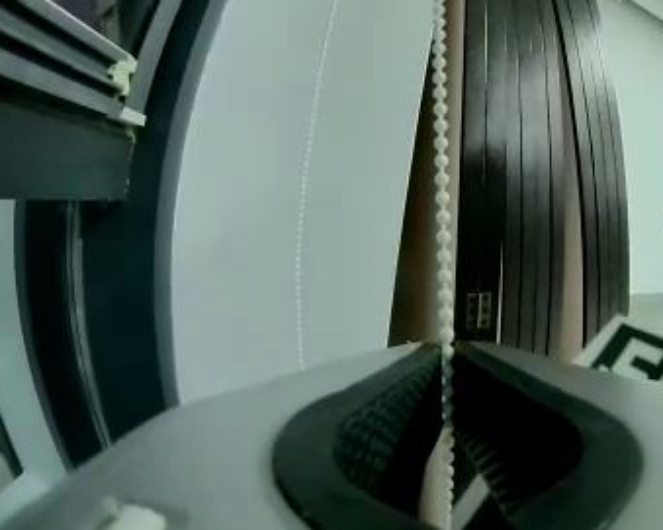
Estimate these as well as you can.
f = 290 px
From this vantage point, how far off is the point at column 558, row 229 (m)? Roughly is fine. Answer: Roughly 0.41 meters.
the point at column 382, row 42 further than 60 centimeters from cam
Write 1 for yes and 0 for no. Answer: 0
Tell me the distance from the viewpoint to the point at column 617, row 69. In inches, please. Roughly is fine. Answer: That's 37 inches.
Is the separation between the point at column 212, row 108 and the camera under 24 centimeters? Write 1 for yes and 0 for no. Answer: 0
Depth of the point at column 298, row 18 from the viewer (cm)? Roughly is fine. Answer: That's 26 centimeters.
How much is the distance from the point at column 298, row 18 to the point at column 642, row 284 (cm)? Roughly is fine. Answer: My estimate is 217 centimeters.
